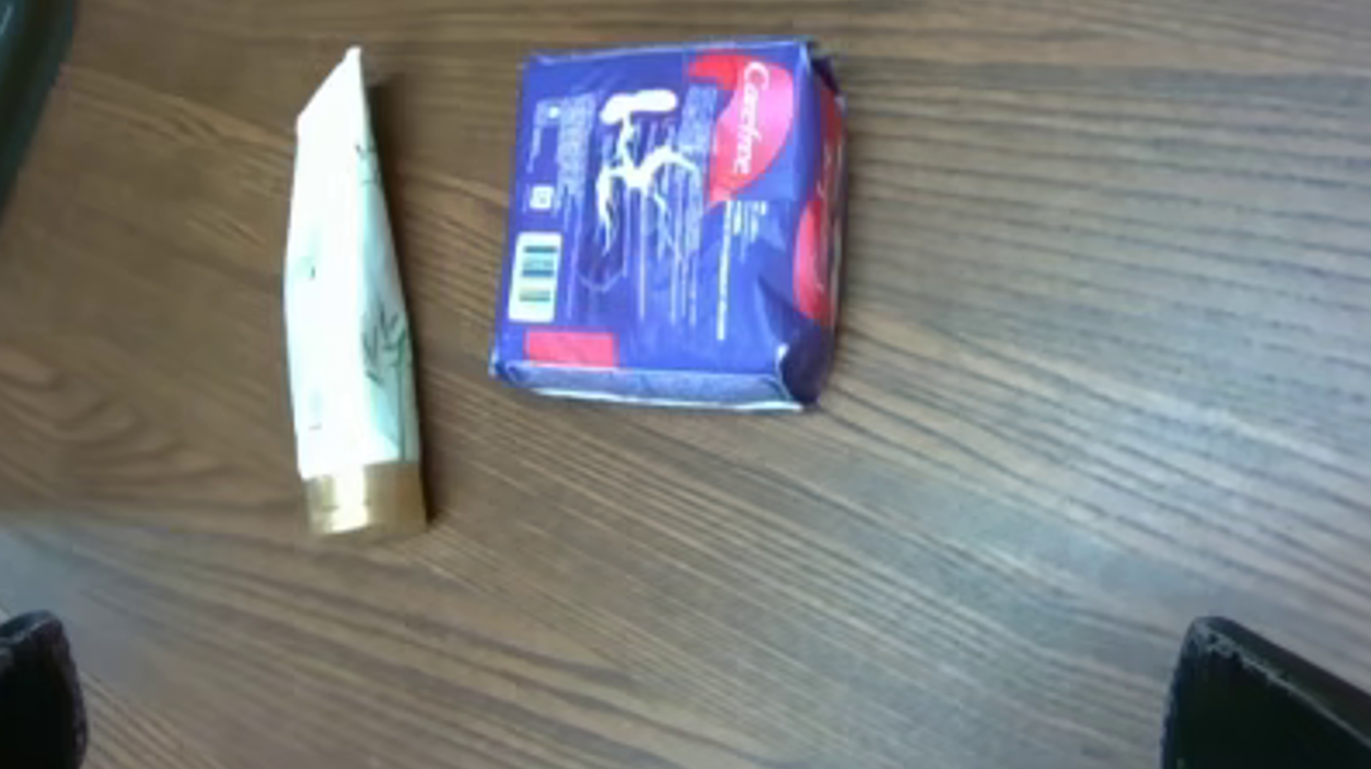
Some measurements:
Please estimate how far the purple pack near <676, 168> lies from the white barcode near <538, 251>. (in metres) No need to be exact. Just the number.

0.06

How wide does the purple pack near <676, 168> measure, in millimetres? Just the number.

126

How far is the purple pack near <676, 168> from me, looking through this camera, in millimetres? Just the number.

397

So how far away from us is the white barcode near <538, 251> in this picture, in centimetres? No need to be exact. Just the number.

42

